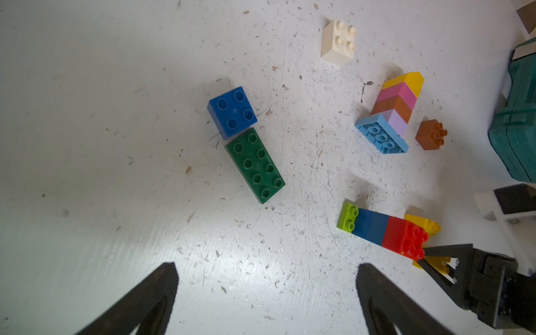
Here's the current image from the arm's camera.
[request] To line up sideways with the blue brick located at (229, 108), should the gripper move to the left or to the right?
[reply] Left
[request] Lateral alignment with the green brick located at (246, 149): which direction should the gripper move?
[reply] Left
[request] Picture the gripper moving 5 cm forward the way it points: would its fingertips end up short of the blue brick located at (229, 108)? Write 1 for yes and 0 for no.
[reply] 1
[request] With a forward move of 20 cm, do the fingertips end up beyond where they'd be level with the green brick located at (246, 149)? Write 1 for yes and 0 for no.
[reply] 1
